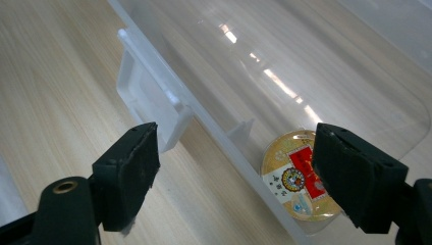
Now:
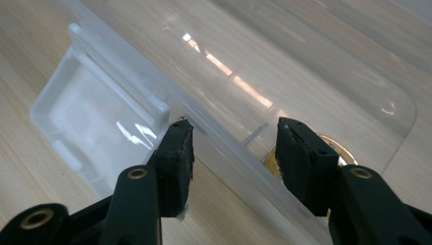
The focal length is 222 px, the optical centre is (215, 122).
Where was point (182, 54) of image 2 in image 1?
[213, 47]
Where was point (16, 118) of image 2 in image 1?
[79, 93]
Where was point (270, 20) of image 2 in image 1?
[298, 18]
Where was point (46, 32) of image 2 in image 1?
[102, 22]
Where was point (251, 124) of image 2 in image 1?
[268, 114]
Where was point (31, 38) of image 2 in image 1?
[90, 27]
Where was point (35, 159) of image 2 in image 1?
[91, 127]
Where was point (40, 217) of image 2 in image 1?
on the gripper
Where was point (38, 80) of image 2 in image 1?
[95, 63]
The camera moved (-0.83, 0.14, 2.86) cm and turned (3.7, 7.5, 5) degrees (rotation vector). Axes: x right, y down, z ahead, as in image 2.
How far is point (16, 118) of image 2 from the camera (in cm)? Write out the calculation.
Same point in image 1: (79, 93)
Lens distortion: small
Without the rotation = (79, 93) rotated by (-3.7, -7.5, -5) degrees = (34, 120)
Disparity in x = 34 - 16 = 18 px
Pixels from centre = 34 - 215 = -181 px
Depth = (focal length × move right - pixels from centre × move ahead) / disparity = (222 × (-0.83) - (-181) × 2.86) / 18 = (-184.26 - (-517.66)) / 18 = 333.4 / 18 = 18.5 cm
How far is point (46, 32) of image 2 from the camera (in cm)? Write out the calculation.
Same point in image 1: (102, 22)
Lens distortion: small
Without the rotation = (102, 22) rotated by (-3.7, -7.5, -5) degrees = (58, 43)
Disparity in x = 58 - 46 = 12 px
Pixels from centre = 58 - 215 = -157 px
Depth = (focal length × move right - pixels from centre × move ahead) / disparity = (222 × (-0.83) - (-157) × 2.86) / 12 = (-184.26 - (-449.02)) / 12 = 264.76 / 12 = 22.1 cm
